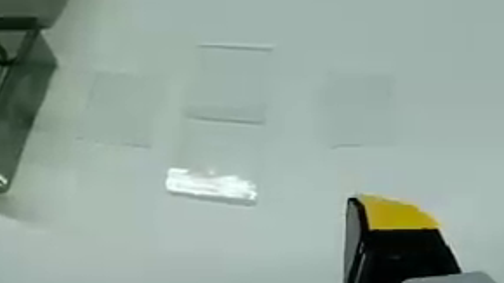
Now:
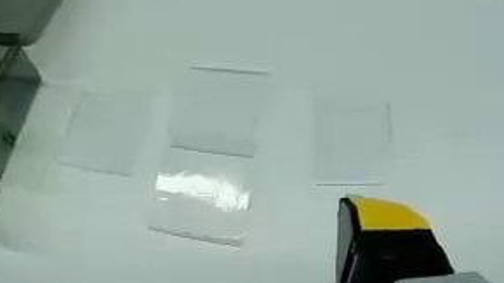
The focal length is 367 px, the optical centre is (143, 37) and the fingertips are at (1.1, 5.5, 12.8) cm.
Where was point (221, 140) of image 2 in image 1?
[232, 110]
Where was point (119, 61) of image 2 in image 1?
[131, 44]
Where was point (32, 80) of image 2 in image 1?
[48, 64]
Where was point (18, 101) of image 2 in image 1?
[34, 84]
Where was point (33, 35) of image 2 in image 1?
[51, 18]
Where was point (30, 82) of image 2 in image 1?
[46, 66]
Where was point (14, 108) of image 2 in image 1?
[31, 91]
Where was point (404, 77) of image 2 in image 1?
[398, 54]
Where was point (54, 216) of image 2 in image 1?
[72, 190]
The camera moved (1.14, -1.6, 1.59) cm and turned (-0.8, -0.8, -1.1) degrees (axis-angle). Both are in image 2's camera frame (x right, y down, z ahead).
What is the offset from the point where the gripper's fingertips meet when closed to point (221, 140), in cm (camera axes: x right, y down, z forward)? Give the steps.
In image 1: (232, 110)
Lens distortion: too large to triangulate
Estimated depth ≈ 20.1 cm
Right of the camera ≈ 4.5 cm
Down from the camera ≈ 5.9 cm
From the fingertips = (right, down, depth) - fingertips = (4.5, 5.9, 20.1) - (1.1, 5.5, 12.8) = (3.4, 0.4, 7.3) cm
Is that point where the fingertips would close? no
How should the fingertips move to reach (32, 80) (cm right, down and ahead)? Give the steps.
In image 1: (48, 64)
Lens distortion: too large to triangulate
Estimated depth ≈ 24.7 cm
Right of the camera ≈ -7.8 cm
Down from the camera ≈ 3.0 cm
From the fingertips = (right, down, depth) - fingertips = (-7.8, 3.0, 24.7) - (1.1, 5.5, 12.8) = (-8.9, -2.5, 11.9) cm
Is that point where the fingertips would close? no
